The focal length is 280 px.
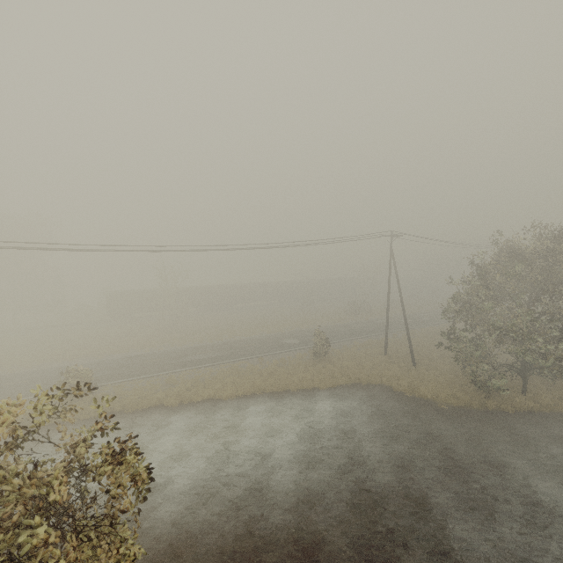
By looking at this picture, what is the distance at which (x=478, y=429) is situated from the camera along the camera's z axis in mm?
16125

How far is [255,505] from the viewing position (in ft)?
37.8

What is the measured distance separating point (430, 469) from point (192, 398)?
15.2m

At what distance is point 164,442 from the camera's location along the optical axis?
15938 millimetres

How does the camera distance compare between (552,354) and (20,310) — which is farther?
(20,310)

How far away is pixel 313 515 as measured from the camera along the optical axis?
1099 centimetres

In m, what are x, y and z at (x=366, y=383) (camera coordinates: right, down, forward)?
(6.72, 8.11, 22.28)

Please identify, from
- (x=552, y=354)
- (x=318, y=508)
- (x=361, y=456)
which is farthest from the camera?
(x=552, y=354)

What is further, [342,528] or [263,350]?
[263,350]

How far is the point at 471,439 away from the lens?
50.2 ft

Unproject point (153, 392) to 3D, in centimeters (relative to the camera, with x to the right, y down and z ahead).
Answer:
(-970, 843, 2133)

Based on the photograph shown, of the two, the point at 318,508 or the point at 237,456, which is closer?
the point at 318,508

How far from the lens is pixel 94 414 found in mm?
18625

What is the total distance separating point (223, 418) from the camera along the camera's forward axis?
18234mm

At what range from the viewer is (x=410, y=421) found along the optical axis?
17109 mm

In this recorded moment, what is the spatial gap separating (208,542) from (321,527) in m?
4.09

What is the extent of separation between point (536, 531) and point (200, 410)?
17.2 metres

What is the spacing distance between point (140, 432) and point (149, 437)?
0.88 m

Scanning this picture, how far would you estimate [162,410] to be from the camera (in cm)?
1920

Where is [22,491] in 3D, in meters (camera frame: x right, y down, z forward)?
(-4.34, 3.51, 4.71)

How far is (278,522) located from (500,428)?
13856mm

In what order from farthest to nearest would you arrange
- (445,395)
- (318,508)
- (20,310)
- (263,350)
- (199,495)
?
(20,310) → (263,350) → (445,395) → (199,495) → (318,508)
